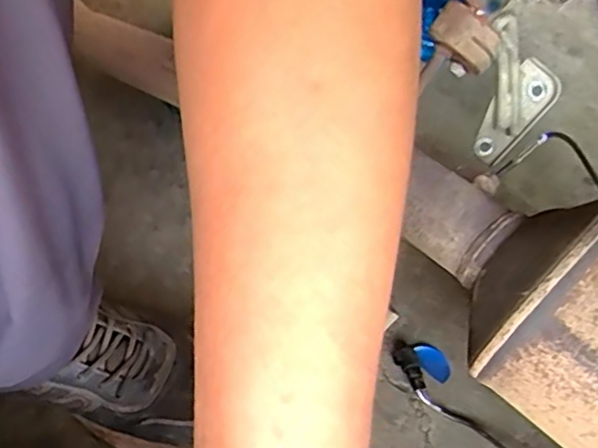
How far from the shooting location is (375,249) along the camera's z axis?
18.1cm

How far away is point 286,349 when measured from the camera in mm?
167

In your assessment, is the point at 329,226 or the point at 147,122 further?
the point at 147,122

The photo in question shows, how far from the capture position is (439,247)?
0.433m

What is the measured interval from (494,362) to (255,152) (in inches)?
10.12

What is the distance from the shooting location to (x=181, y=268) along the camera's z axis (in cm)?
57.3

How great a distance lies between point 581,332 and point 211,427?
0.802 feet

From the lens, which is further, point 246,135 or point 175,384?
point 175,384

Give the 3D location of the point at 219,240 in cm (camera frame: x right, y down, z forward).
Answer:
(-2.5, 0.6, 19.0)

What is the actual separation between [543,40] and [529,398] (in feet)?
1.754

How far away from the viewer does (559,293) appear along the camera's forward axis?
34.7 cm

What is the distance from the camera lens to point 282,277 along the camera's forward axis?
0.173 metres

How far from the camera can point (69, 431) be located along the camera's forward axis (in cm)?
46.1

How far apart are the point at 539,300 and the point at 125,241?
39.6 cm

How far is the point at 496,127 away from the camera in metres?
0.570

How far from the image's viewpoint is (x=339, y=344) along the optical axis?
0.562ft

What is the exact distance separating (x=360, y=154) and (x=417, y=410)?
0.350 metres

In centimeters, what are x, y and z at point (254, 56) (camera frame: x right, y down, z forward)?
(-1.4, -4.9, 18.7)

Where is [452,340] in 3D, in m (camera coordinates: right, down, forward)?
(0.131, 0.101, 0.527)

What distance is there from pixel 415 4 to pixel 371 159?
0.059 meters

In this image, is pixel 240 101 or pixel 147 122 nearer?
pixel 240 101

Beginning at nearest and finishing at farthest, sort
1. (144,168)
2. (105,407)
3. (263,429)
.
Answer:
(263,429)
(105,407)
(144,168)

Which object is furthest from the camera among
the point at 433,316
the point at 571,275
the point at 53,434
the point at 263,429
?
the point at 433,316
